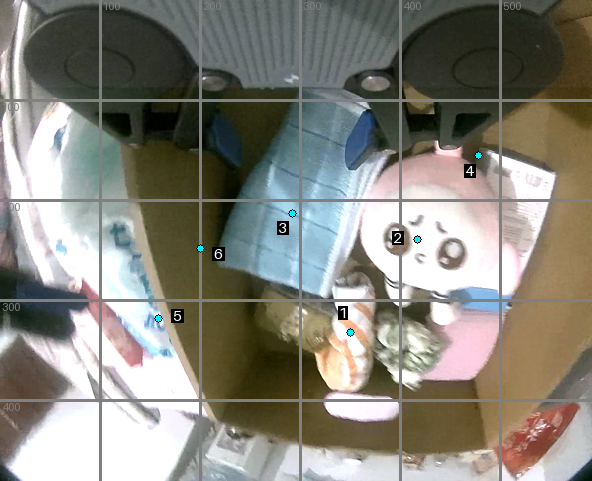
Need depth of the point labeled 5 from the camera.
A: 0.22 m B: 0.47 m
A: 0.22 m

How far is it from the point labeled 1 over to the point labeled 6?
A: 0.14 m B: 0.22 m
A: 0.14 m

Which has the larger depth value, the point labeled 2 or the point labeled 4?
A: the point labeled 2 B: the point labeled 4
B: the point labeled 4

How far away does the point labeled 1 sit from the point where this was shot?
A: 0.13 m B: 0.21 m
B: 0.21 m

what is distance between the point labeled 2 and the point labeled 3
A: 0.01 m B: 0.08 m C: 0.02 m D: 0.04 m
B: 0.08 m

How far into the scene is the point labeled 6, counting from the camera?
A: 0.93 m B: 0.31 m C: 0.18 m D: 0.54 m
C: 0.18 m

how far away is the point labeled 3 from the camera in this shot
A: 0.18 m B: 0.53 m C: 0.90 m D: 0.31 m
A: 0.18 m

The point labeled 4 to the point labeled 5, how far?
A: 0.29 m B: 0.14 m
A: 0.29 m

